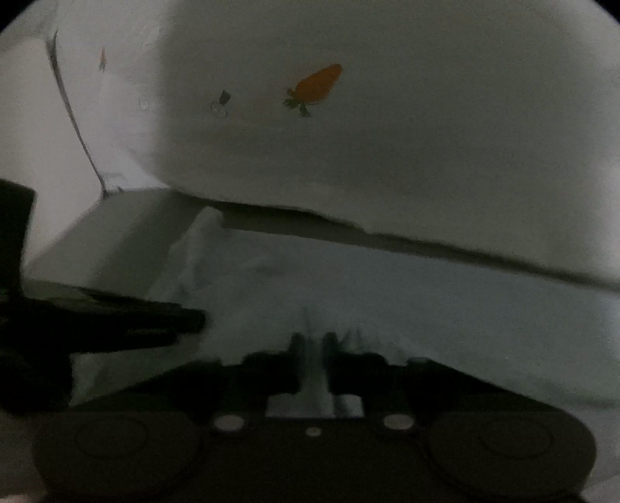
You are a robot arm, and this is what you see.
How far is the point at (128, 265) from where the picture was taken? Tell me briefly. Seen from the camera, the point at (128, 265) lies at a depth of 36.7 cm.
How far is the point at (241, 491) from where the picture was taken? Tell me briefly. Seen from the camera, the point at (241, 491) lies at a depth of 3.5 cm.
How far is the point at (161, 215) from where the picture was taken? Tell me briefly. Seen from the camera, the point at (161, 215) lies at a depth of 45.3 cm.
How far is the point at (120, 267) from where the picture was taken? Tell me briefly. Seen from the camera, the point at (120, 267) lies at a depth of 36.8 cm.
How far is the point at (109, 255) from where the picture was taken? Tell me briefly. Seen from the camera, the point at (109, 255) lies at a depth of 39.6 cm.
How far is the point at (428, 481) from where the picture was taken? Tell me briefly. Seen from the camera, the point at (428, 481) lies at a depth of 3.7 cm.
